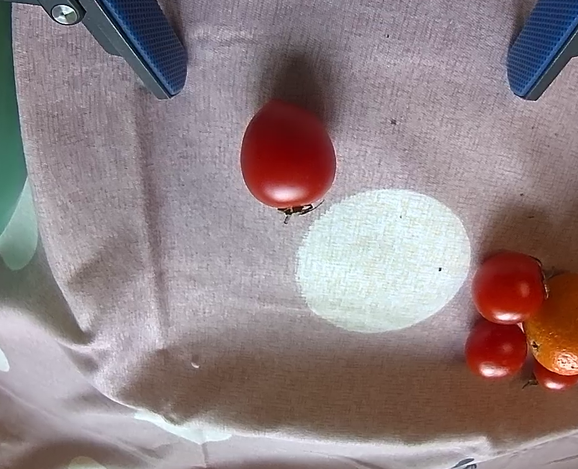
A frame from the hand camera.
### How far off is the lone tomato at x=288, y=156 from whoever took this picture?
I'd say 9.9 cm.

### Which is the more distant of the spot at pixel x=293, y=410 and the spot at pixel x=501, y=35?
Probably the spot at pixel x=293, y=410.

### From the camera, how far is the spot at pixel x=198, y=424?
Looks like 16.8 cm.

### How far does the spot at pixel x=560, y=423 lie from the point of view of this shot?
Approximately 15.2 cm.

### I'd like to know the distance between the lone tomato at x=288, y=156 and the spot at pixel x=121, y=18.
roughly 5.5 cm

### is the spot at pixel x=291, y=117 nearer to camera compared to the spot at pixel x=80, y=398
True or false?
True

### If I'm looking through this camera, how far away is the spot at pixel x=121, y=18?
About 7.1 cm.

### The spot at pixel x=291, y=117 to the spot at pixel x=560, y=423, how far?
About 20.6 cm apart.

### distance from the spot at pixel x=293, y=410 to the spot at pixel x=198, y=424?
About 4.8 cm apart.

